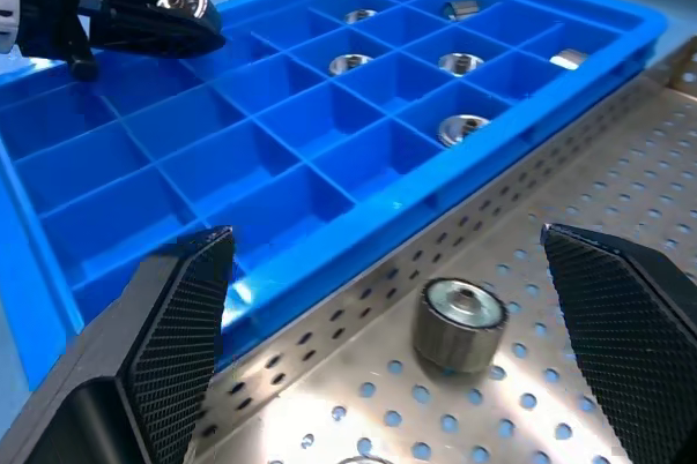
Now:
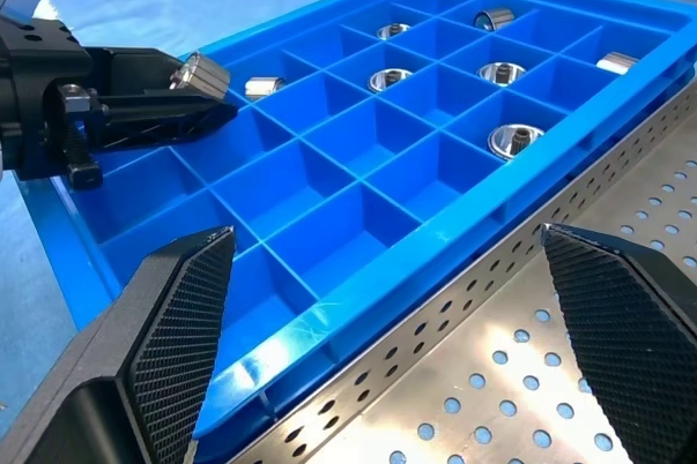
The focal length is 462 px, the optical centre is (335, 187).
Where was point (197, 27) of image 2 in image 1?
hidden
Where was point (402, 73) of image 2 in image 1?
[363, 58]
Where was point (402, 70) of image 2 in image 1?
[363, 56]
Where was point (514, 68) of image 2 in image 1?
[473, 60]
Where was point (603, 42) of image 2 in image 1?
[562, 38]
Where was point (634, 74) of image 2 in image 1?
[582, 70]
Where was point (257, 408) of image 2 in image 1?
hidden
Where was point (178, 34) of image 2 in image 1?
hidden
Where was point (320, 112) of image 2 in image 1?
[278, 93]
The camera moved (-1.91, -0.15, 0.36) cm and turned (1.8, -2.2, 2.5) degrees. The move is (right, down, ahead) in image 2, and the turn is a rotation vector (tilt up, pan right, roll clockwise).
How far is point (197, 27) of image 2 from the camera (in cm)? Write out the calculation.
Same point in image 1: hidden, so can't triangulate
Depth ≈ 55.2 cm
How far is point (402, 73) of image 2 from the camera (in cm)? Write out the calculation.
Same point in image 1: (363, 58)
Lens distortion: small
Without the rotation = (363, 58) rotated by (-1.8, 2.2, -2.5) degrees = (375, 72)
Disparity in x = 375 − 402 = -27 px
Pixels from centre = 375 − 335 = 40 px
Depth = (focal length × move right − pixels from centre × move ahead) / disparity = (462 × (-1.91) − 40 × 0.36) / (-27) = (-882.42 − 14.4) / (-27) = -896.82 / (-27) = 33.2 cm
